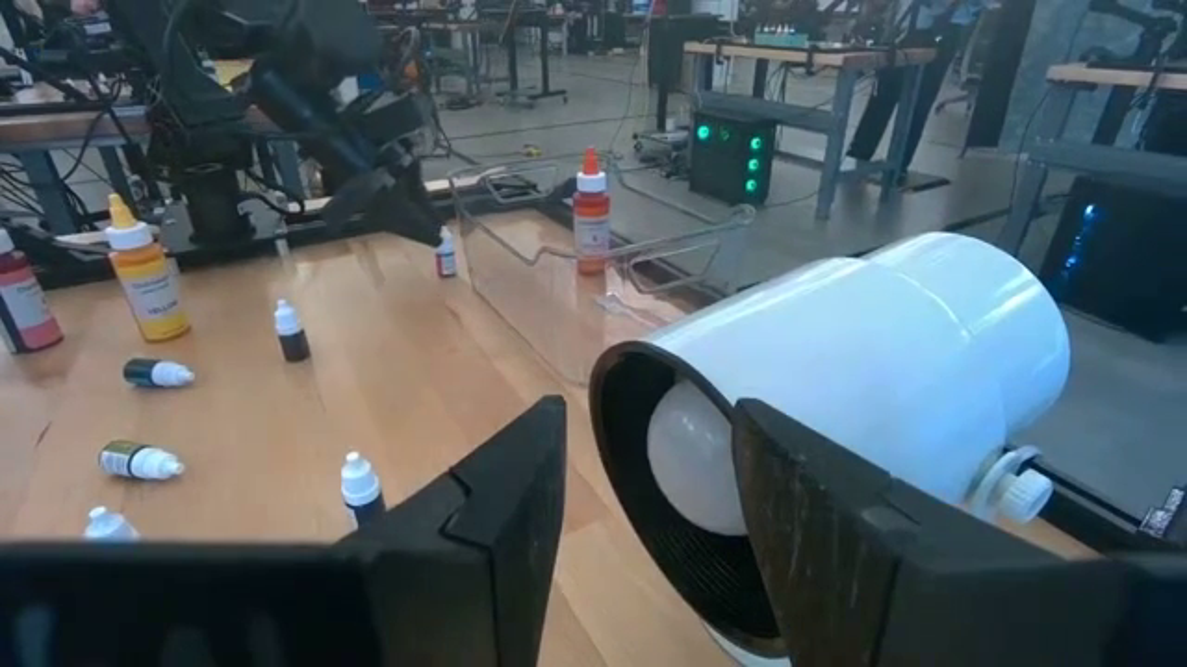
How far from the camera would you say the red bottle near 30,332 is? 46.9 centimetres
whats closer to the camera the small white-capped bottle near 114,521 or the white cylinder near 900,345 the white cylinder
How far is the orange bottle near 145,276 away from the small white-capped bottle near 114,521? 28.0 centimetres
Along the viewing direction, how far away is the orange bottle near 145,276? 46.7 centimetres
